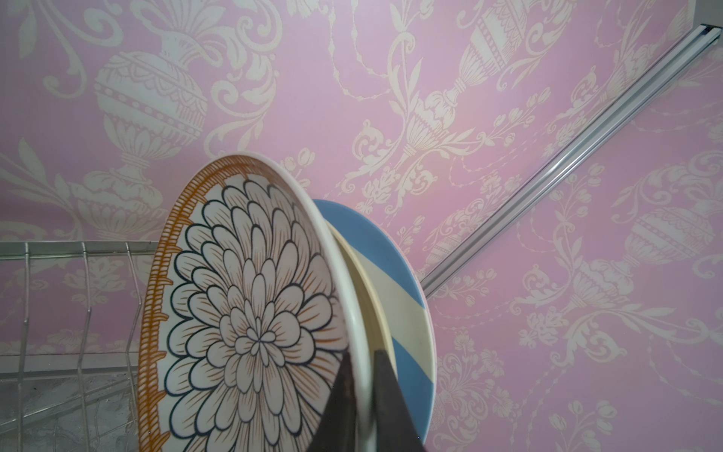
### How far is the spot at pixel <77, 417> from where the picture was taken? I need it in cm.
33.6 centimetres

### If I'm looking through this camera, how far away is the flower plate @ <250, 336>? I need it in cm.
16.1 centimetres

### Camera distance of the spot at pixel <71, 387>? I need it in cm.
35.1 centimetres

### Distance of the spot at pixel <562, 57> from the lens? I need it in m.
0.377 metres

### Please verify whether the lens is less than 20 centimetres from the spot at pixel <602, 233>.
No

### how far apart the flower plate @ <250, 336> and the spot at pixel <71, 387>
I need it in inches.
16.2 inches

